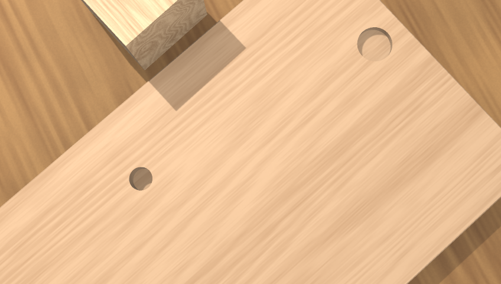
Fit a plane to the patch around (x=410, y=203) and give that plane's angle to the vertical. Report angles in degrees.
~90°.
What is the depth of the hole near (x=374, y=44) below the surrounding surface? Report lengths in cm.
~0.4 centimeters.
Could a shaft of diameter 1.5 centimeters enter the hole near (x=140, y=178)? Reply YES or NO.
NO.
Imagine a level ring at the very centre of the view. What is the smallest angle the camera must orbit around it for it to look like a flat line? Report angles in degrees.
~83°.
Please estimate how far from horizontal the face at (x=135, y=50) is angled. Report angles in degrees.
~90°.
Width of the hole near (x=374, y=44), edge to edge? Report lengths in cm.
~1.6 centimeters.
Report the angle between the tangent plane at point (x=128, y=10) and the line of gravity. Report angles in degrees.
~90°.
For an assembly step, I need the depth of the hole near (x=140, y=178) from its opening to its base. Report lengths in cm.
~0.8 centimeters.
